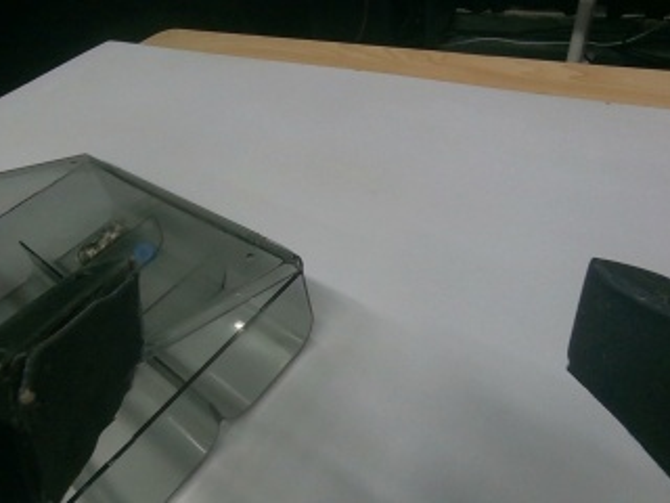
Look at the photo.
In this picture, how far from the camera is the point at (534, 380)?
18.9cm

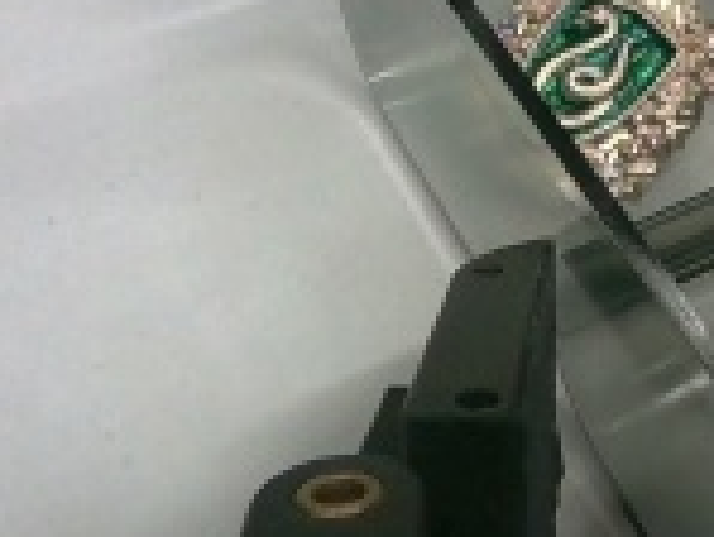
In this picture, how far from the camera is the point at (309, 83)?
15.8cm

